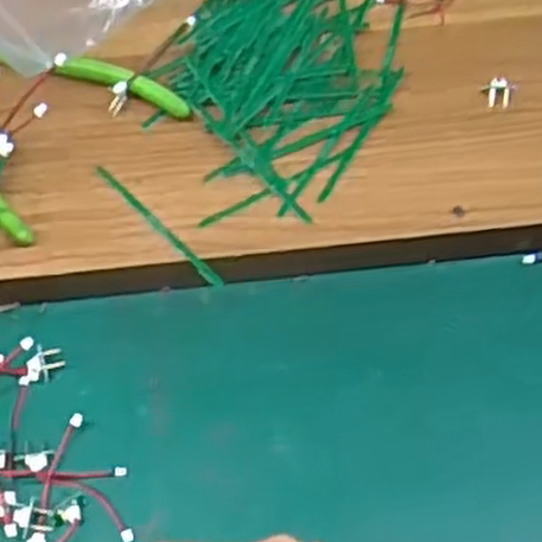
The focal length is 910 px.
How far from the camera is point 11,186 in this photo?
0.42m

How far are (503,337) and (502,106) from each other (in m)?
0.12

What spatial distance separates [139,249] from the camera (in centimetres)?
40.7

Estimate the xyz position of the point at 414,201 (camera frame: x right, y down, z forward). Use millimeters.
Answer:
(66, -32, 422)

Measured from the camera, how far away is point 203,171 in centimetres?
42.7

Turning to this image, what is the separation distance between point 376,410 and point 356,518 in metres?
0.05

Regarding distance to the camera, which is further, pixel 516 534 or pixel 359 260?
pixel 359 260

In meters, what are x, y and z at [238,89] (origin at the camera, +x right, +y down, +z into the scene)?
(-0.016, -0.087, 0.441)

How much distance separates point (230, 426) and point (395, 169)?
143 mm

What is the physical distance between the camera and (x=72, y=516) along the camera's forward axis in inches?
14.50

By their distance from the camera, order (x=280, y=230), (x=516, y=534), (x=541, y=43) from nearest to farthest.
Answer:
(x=516, y=534), (x=280, y=230), (x=541, y=43)

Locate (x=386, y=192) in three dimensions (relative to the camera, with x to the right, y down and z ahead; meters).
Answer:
(0.053, -0.036, 0.424)

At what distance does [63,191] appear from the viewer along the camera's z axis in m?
0.42

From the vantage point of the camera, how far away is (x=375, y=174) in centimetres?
42.9

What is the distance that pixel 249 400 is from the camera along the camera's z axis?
40.6cm

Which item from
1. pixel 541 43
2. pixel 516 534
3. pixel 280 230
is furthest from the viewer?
pixel 541 43

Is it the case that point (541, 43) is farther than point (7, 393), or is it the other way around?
point (541, 43)

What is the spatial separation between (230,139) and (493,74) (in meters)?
0.14

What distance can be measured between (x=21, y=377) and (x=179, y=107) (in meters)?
0.15

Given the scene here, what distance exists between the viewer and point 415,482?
38.6 cm

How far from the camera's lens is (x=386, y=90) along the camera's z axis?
0.45 m

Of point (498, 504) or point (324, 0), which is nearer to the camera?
point (498, 504)

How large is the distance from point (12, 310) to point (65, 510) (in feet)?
0.33
